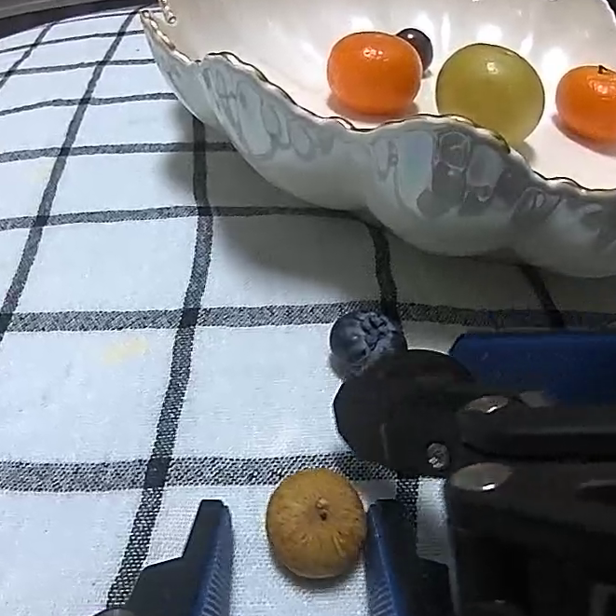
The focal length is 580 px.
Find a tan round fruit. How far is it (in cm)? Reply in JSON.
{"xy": [316, 517], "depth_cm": 10.9}
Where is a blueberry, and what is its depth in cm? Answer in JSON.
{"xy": [362, 336], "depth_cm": 15.1}
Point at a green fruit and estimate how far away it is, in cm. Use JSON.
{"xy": [487, 84], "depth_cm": 20.0}
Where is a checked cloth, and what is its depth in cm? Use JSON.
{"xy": [32, 320], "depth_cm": 16.3}
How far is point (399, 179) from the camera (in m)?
0.136
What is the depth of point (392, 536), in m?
0.102
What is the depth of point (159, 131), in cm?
23.7
